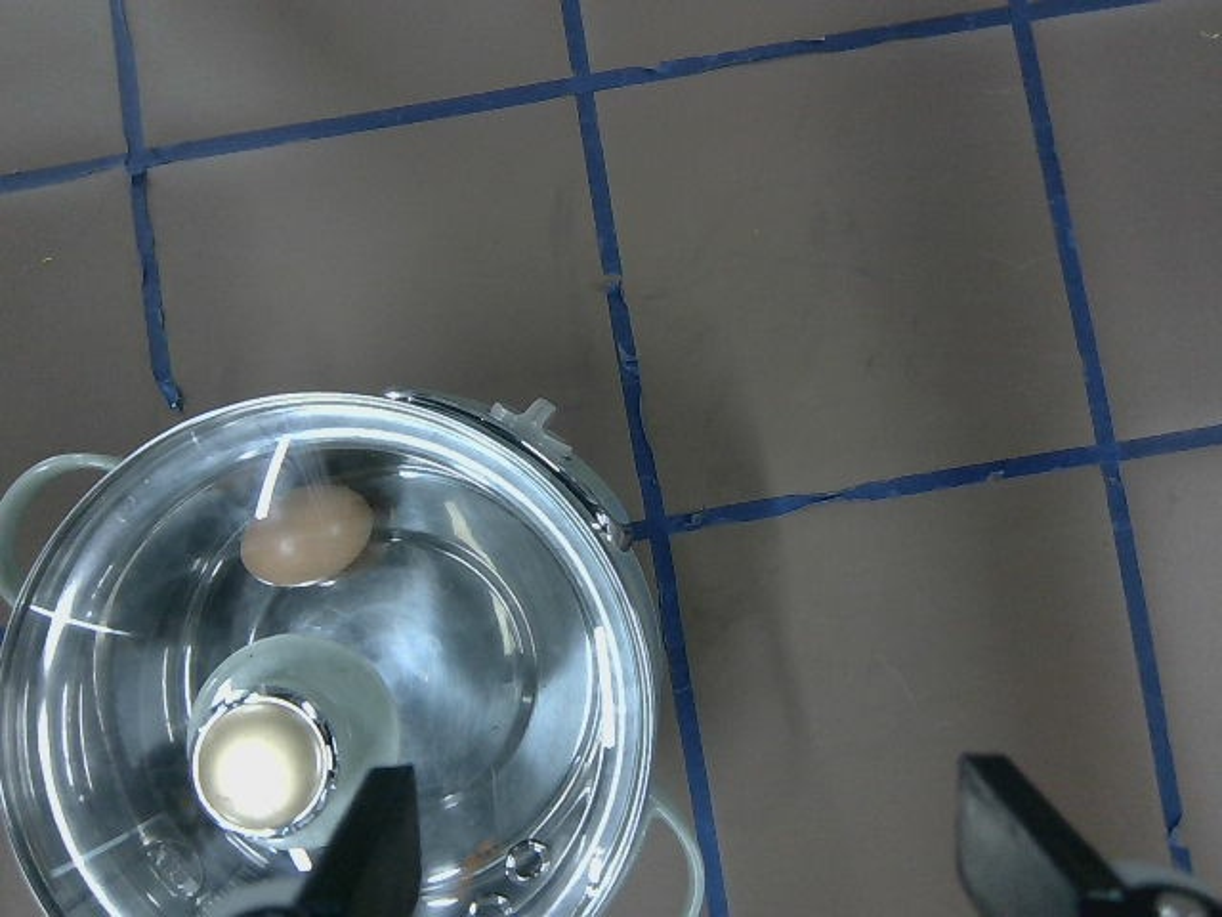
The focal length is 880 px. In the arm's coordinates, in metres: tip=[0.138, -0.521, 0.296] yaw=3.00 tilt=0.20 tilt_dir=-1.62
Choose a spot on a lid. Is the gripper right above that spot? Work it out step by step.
Lid: pixel (316, 591)
Going straight down, the gripper lands at: (659, 668)
Gap right in the image ≈ -0.157 m
Gap up in the image ≈ 0.027 m
Image right, in the arm's axes = (cos(yaw), sin(yaw)) = (cos(3.00), sin(3.00)) = (-0.990, 0.141)
Image up, in the arm's axes = (-sin(yaw), cos(yaw)) = (-0.141, -0.990)
Move = gap right * image right + gap up * image up = -0.157 * (-0.990, 0.141) + 0.027 * (-0.141, -0.990) = (0.152, -0.049) m
Target = tip + move = (0.138, -0.521) + (0.152, -0.049) = (0.290, -0.570) m
Distance to move = sqrt(0.152^2 + (-0.049)^2) = 0.160 m
Lined up (within 0.02 m)? 0.160 >= 0.02, so no
